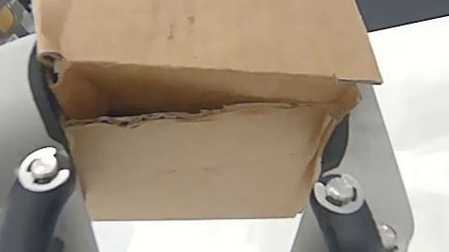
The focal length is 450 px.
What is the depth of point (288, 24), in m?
0.107
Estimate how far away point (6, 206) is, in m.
0.079
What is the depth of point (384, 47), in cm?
68.5
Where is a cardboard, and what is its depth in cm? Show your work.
Pixel: (201, 39)
Opposite edges: (38, 53), (371, 53)
Apparent size = 371 − 38 = 333 px
True size ≈ 7.4 cm
Depth = focal length × true size ÷ apparent size = 450 × 7.4 ÷ 333 = 10.0 cm
